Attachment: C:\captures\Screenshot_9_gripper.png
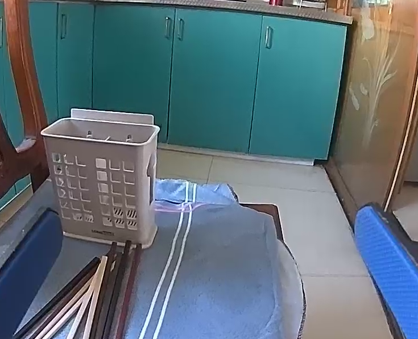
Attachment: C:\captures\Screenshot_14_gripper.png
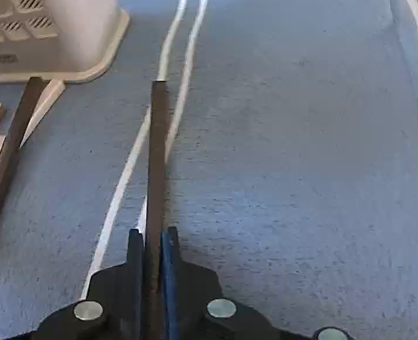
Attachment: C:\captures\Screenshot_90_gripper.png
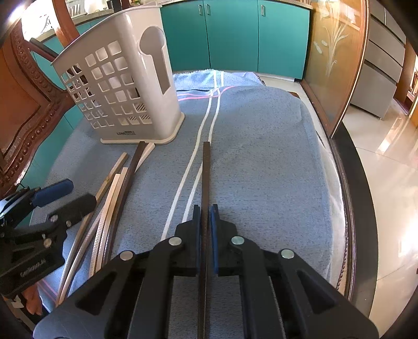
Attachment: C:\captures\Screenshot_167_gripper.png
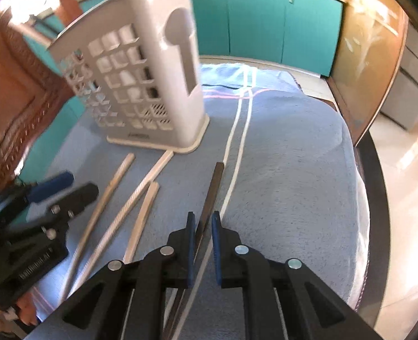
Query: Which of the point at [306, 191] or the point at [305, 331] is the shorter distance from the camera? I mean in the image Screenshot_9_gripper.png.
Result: The nearer one is the point at [305, 331].
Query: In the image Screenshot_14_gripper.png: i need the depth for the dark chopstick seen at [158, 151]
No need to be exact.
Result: The camera is 150 mm from the dark chopstick seen at [158, 151].
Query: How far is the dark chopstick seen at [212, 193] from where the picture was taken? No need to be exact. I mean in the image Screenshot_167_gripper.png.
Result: The camera is 145 mm from the dark chopstick seen at [212, 193].
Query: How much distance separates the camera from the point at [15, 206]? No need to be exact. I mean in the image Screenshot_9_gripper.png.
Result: Close to 1168 mm.
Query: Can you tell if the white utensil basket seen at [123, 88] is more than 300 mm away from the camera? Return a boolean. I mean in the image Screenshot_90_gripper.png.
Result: false
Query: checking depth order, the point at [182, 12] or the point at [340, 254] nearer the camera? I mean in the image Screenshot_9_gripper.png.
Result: the point at [340, 254]
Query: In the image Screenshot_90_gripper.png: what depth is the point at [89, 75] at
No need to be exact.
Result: The point at [89, 75] sits about 113 mm away.
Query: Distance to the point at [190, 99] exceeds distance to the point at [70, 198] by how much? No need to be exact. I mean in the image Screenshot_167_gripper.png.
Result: Close to 45 mm.
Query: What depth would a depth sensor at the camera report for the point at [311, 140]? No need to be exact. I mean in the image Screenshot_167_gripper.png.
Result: 152 mm.
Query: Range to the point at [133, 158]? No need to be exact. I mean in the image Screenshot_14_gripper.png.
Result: Somewhere near 150 mm.
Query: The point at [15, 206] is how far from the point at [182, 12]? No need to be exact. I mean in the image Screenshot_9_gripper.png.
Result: I'd say 1137 mm.
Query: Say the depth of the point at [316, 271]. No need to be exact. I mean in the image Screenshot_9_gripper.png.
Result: It's about 1078 mm away.
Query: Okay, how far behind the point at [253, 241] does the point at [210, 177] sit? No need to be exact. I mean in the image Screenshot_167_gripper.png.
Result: Roughly 37 mm farther from the camera.
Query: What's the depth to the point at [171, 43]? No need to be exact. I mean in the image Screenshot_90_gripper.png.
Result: I'd estimate 1081 mm.
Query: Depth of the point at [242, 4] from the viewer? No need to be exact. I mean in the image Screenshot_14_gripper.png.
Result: The camera is 187 mm from the point at [242, 4].
